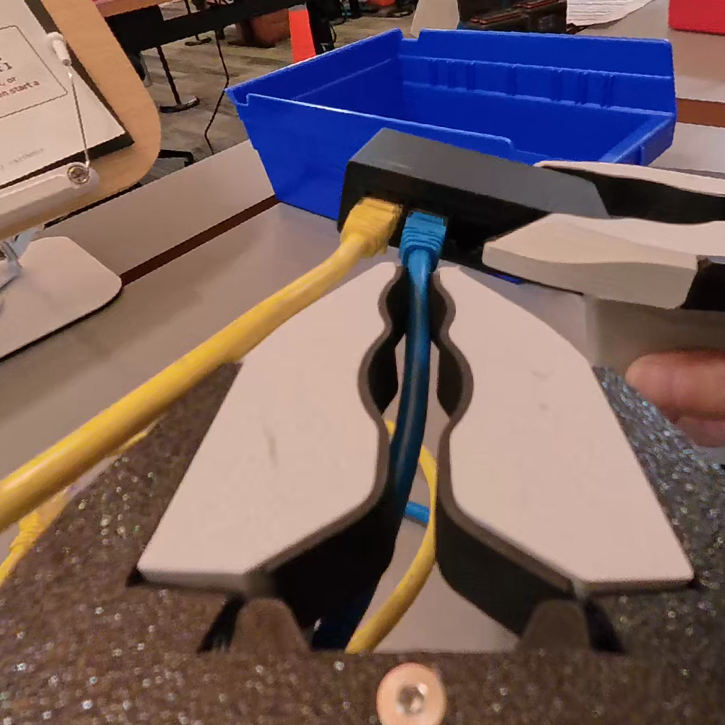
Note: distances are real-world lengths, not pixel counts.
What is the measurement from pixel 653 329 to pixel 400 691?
14.0 cm

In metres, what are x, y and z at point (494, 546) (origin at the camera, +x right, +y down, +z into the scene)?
(0.016, 0.021, 0.067)

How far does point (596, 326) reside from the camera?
16.2 cm

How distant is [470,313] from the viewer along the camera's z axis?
0.346 feet

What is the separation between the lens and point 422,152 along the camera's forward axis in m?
0.168

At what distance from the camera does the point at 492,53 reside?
0.475 meters

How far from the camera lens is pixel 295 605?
0.071 m

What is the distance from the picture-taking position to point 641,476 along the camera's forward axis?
0.073 metres

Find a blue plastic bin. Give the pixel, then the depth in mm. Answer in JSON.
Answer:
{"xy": [470, 84], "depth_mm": 505}

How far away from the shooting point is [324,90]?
1.658 ft

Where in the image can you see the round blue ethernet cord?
(416,373)

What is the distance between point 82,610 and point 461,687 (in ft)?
0.134

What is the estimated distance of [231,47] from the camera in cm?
458.2

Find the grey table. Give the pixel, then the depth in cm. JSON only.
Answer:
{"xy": [196, 301], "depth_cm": 41.3}

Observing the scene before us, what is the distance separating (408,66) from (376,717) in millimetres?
603

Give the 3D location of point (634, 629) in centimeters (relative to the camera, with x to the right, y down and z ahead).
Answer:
(2.9, 2.7, 5.8)
